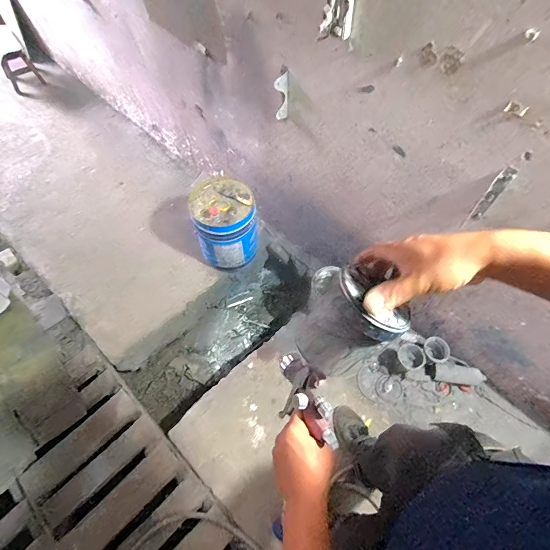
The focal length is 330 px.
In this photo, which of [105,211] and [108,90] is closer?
[105,211]

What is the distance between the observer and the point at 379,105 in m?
0.862

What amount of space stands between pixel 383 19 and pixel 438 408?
1276mm

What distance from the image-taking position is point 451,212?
925 mm

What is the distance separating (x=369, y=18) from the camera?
28.52 inches

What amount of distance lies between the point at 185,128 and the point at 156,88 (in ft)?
0.759

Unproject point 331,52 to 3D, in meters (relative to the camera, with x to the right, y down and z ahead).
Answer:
(0.149, -0.585, 0.867)

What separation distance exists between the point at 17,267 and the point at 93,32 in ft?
4.371

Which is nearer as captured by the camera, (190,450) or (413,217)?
(413,217)

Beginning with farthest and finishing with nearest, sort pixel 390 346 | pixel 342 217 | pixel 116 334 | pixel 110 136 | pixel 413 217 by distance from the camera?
pixel 110 136
pixel 116 334
pixel 390 346
pixel 342 217
pixel 413 217

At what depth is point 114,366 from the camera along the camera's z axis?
149.3 cm

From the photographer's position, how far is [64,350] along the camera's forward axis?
4.938ft

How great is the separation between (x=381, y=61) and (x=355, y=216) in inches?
20.13

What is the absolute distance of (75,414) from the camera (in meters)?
1.347

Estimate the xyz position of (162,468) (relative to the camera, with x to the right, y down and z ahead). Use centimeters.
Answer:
(-41.9, 71.6, 124.8)

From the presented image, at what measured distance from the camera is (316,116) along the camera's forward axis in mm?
1047

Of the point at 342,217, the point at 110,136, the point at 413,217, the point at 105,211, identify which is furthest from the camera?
the point at 110,136

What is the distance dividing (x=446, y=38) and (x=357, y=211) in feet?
1.891

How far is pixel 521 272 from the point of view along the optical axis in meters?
0.309

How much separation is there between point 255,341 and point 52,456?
36.64 inches

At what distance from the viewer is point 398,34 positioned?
70.8 cm

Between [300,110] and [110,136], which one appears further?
[110,136]

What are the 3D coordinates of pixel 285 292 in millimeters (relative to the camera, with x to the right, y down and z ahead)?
(57, 94, 1813)
